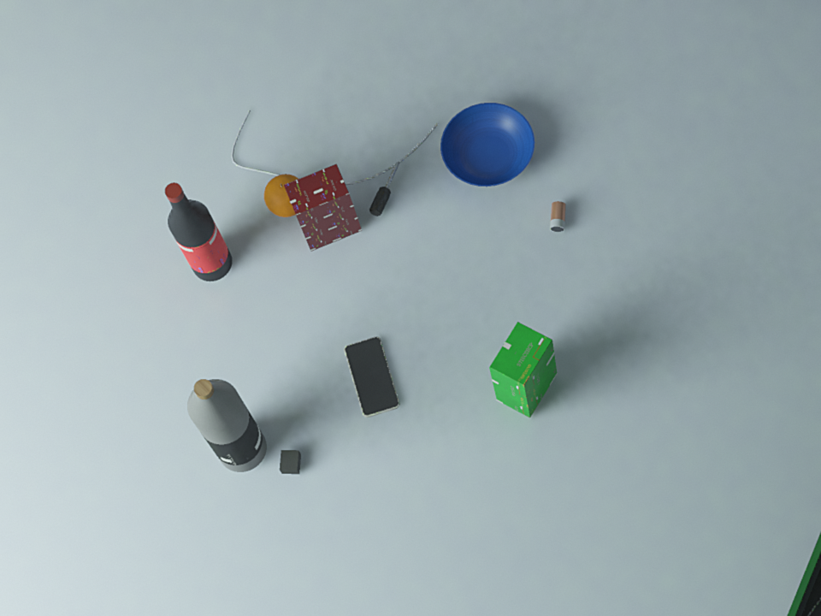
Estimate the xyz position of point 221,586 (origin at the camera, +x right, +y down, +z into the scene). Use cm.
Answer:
(-32.2, 47.6, 315.2)

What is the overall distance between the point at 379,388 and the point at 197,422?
14.83 inches

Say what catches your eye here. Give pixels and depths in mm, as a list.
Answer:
- phone [371, 376]: 3258 mm

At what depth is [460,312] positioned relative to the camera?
3.294 m

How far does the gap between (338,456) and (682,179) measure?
2.623 feet

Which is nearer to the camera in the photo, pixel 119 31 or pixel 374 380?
pixel 374 380

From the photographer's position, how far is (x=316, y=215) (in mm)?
3261

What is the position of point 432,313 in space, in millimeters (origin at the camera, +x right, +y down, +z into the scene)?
(39, 10, 3300)

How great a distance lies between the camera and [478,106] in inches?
134.04

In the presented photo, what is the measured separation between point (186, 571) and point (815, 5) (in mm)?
1552

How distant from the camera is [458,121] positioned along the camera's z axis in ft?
11.176

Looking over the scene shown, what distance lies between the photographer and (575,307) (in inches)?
128.77

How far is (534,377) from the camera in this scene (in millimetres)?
3087

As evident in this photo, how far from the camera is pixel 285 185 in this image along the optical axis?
10.680 ft

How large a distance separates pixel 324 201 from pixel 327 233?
0.117m

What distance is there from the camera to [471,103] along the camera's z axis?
11.331 ft

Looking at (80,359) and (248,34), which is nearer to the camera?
(80,359)

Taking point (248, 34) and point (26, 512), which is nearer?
point (26, 512)
